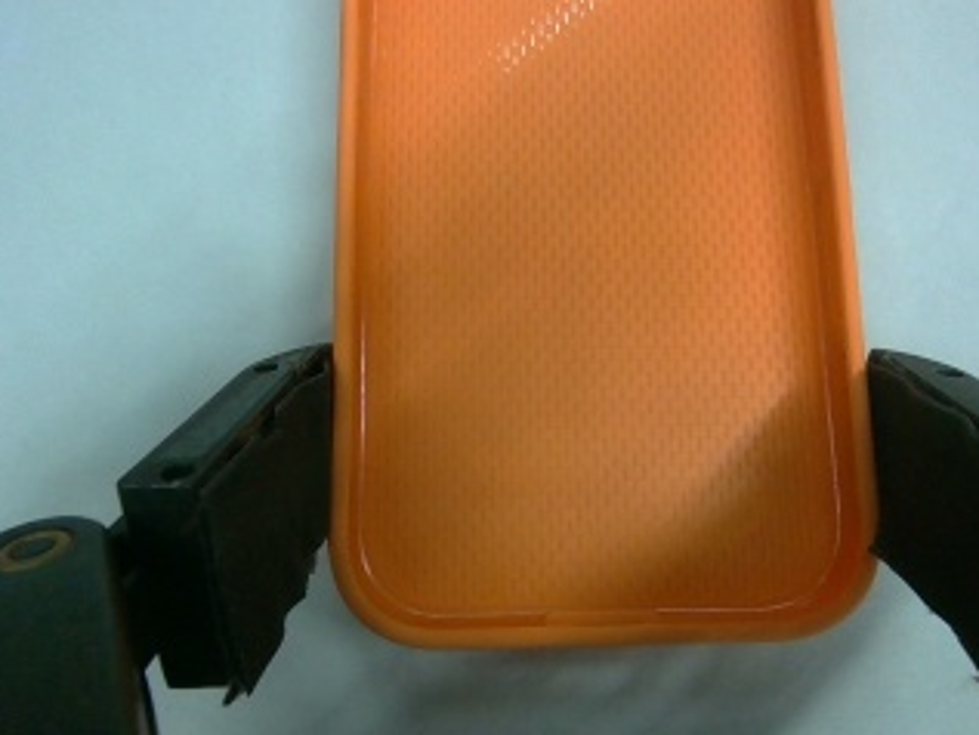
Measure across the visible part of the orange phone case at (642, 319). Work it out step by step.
True size ≈ 6.7 cm
Endpoints: (338, 319), (857, 319)
Size in the image = 857 − 338 = 519 px
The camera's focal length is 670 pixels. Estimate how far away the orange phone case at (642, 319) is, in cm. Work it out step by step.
Distance from the camera = focal length × true size ÷ size in the image = 670 × 6.7 ÷ 519 = 8.6 cm
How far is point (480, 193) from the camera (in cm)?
9.3
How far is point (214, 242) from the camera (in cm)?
11.8
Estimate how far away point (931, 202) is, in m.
0.118
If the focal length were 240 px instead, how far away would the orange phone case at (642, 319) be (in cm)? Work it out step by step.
Distance from the camera = focal length × true size ÷ size in the image = 240 × 6.7 ÷ 519 = 3.1 cm
